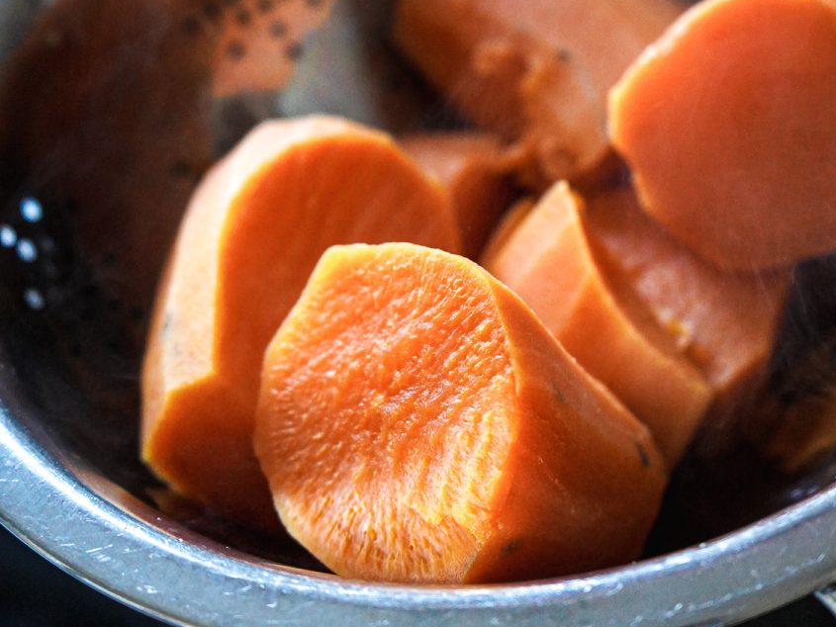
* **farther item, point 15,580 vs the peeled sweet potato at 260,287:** Point 15,580
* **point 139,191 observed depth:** 20 inches
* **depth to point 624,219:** 19 inches
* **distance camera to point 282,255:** 18 inches
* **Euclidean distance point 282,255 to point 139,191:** 3 inches
